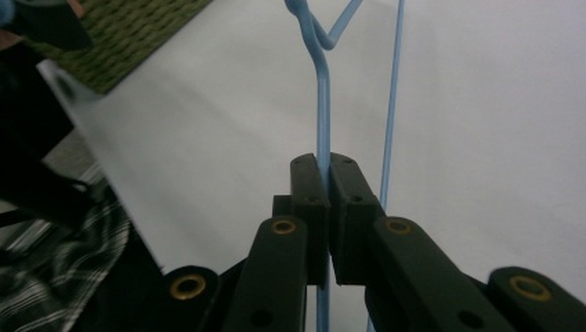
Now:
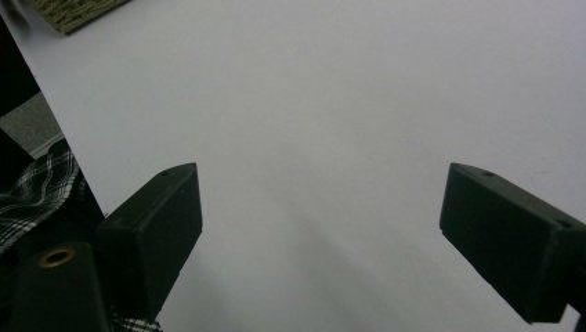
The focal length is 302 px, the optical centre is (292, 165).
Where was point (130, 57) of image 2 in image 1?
[161, 111]
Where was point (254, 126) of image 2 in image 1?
[280, 174]
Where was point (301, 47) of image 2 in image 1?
[315, 87]
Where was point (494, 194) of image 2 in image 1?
on the gripper
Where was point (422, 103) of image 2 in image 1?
[436, 137]
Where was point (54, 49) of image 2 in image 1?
[96, 109]
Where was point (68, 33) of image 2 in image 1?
[105, 93]
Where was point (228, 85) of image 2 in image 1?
[251, 133]
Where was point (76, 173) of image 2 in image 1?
[130, 218]
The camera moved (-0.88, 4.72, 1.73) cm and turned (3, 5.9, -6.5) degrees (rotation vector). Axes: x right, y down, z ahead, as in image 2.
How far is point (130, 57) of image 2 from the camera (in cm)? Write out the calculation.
In image 1: (161, 111)
Lens distortion: small
Without the rotation = (161, 111) rotated by (-3, -5.9, 6.5) degrees = (130, 108)
Shift in y = 108 - 57 = 51 px
Pixels from centre = 108 - 165 = -57 px
Depth = (focal length * move down - pixels from centre * move ahead) / shift = (302 * 4.72 - (-57) * 1.73) / 51 = (1425.44 - (-98.61)) / 51 = 1524.05 / 51 = 29.9 cm
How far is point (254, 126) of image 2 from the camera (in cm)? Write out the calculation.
In image 1: (280, 174)
Lens distortion: small
Without the rotation = (280, 174) rotated by (-3, -5.9, 6.5) degrees = (247, 187)
Shift in y = 187 - 126 = 61 px
Pixels from centre = 187 - 165 = 22 px
Depth = (focal length * move down - pixels from centre * move ahead) / shift = (302 * 4.72 - 22 * 1.73) / 61 = (1425.44 - 38.06) / 61 = 1387.38 / 61 = 22.7 cm
